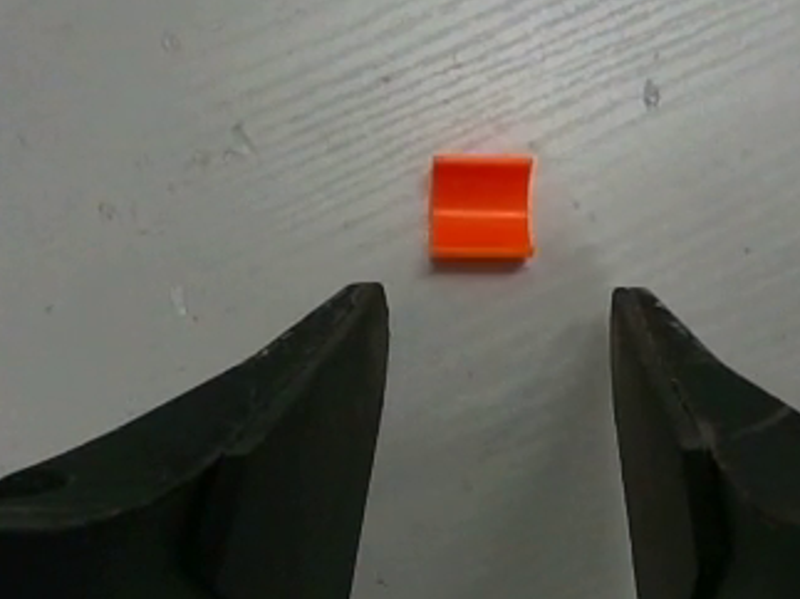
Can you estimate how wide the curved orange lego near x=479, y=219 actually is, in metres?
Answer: Looks like 0.015 metres.
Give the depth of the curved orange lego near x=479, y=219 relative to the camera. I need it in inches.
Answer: It's 6.1 inches away.
